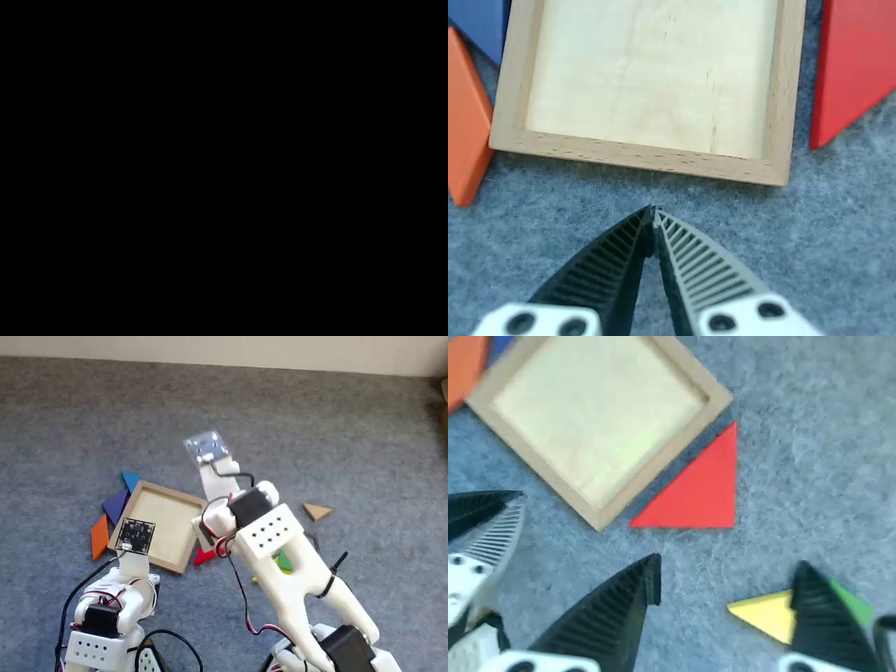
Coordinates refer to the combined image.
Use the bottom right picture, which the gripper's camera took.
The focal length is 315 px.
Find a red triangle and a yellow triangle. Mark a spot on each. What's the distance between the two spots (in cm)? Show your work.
Red triangle: pixel (703, 489), depth ≈ 20.3 cm
Yellow triangle: pixel (765, 613), depth ≈ 20.7 cm
Offset in the image plane ≈ 9.1 cm
Depth offset = 20.7 − 20.3 = 0.4 cm
Total distance = √(offset in the image plane² + depth offset²) = √(9.1² + 0.4²) = 9.1 cm
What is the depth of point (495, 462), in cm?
21.1
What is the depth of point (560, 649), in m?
0.08
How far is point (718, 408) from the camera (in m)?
0.20
